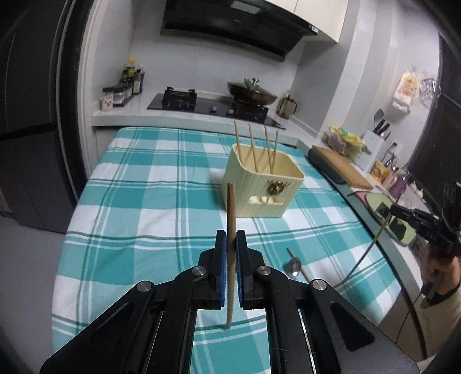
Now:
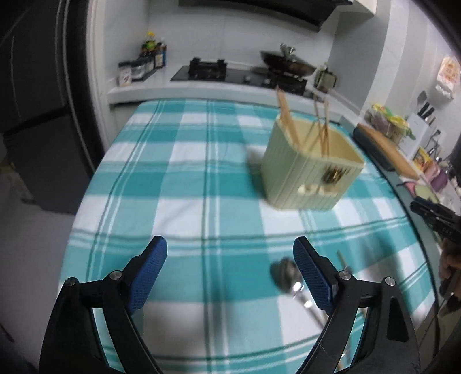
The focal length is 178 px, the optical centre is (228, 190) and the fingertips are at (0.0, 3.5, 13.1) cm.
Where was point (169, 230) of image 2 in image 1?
[151, 232]
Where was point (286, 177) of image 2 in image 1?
[238, 190]
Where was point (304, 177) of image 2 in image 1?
[252, 190]
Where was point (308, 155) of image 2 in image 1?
[254, 172]
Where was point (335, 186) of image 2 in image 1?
[280, 197]
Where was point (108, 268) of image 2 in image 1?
[102, 261]
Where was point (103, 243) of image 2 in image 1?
[97, 243]
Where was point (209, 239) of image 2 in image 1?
[181, 239]
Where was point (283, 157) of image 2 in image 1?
[236, 175]
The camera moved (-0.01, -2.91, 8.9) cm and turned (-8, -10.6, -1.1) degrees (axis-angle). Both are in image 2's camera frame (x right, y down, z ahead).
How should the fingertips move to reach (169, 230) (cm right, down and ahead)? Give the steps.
Match in image 1: (151, 232)
Lens distortion: small
Without the rotation = (151, 232) rotated by (8, 10.6, 1.1) degrees = (188, 204)
Shift in y = 204 - 230 = -26 px
Pixels from centre = 204 - 190 = 14 px
Depth = (focal length * move down - pixels from centre * move ahead) / shift = (178 * (-2.91) - 14 * 8.9) / (-26) = (-517.98 - 124.6) / (-26) = -642.58 / (-26) = 24.7 cm
Right of the camera ≈ -8.7 cm
Down from the camera ≈ 5.9 cm
From the fingertips = (right, down, depth) - fingertips = (-8.7, 5.9, 24.7) - (0.0, 3.5, 13.1) = (-8.7, 2.4, 11.6) cm
Between the fingers? no
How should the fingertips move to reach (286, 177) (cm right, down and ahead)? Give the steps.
Match in image 1: (238, 190)
Lens distortion: too large to triangulate
Estimated depth ≈ 26.4 cm
Right of the camera ≈ 8.8 cm
Down from the camera ≈ -2.1 cm
From the fingertips = (right, down, depth) - fingertips = (8.8, -2.1, 26.4) - (0.0, 3.5, 13.1) = (8.8, -5.6, 13.3) cm
Between the fingers? no
